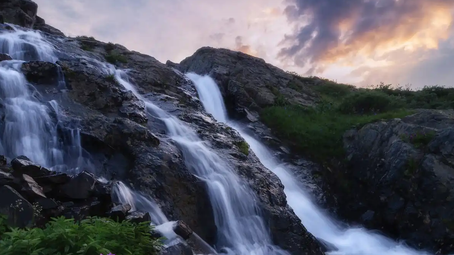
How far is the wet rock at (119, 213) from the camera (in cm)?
617.2
